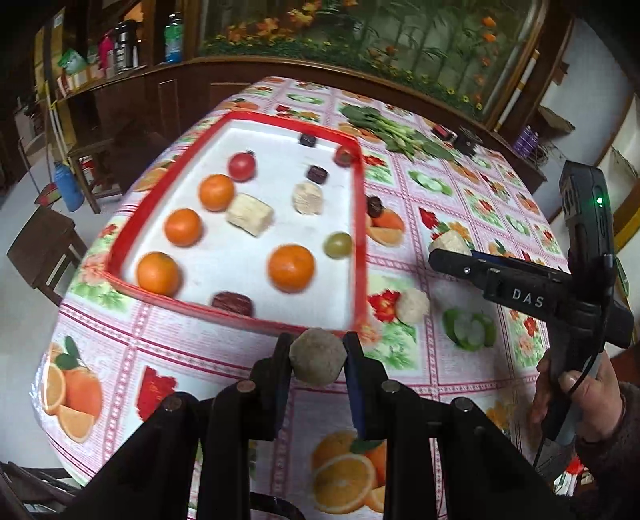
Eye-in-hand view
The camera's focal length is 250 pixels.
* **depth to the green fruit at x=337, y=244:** 21.0 centimetres.
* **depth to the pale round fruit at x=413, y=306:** 19.1 centimetres.
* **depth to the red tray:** 21.1 centimetres.
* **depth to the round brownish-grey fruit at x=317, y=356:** 9.8 centimetres.
